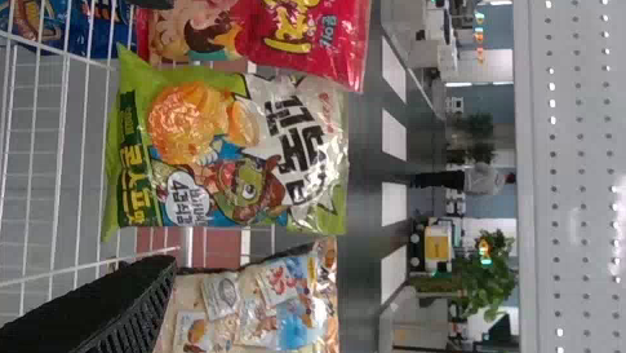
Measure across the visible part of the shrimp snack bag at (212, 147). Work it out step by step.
Actual size ≈ 21.8 cm
Endpoints: (106, 143), (346, 153)
Size in pixels = √((346 - 106)² + (153 - 143)²) = 240 px
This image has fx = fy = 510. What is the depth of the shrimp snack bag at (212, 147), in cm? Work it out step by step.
Depth = focal length · actual size / size in pixels = 510 · 21.8 / 240 = 46.3 cm
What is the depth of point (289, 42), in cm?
47.2
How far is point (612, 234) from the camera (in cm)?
45.5
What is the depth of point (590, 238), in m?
0.457
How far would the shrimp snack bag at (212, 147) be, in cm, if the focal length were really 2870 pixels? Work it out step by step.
Depth = focal length · actual size / size in pixels = 2870 · 21.8 / 240 = 260.7 cm
